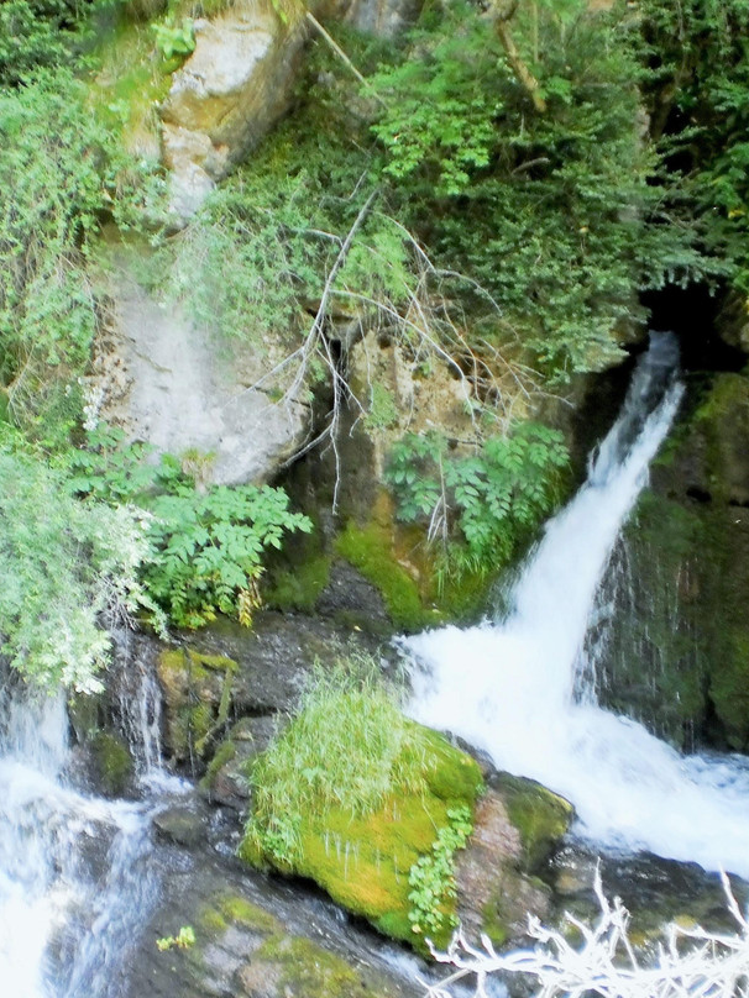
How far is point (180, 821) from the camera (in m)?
4.941
